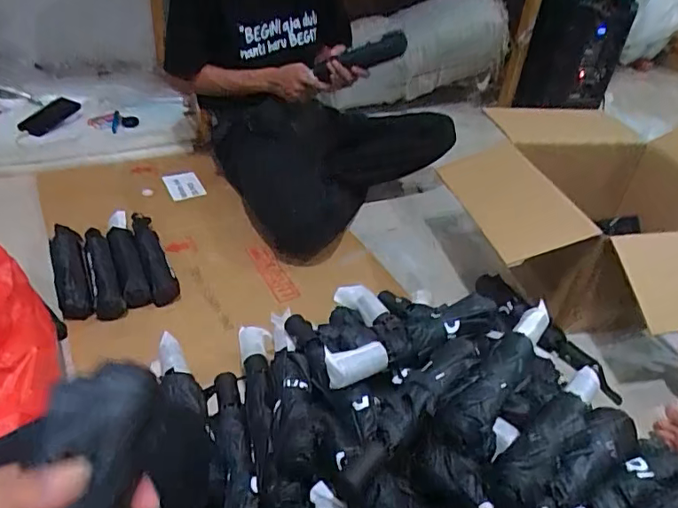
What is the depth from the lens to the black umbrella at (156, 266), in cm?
114.9
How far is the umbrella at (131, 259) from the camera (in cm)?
112.0
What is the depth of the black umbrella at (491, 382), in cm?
71.5
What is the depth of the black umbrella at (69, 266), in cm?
108.0
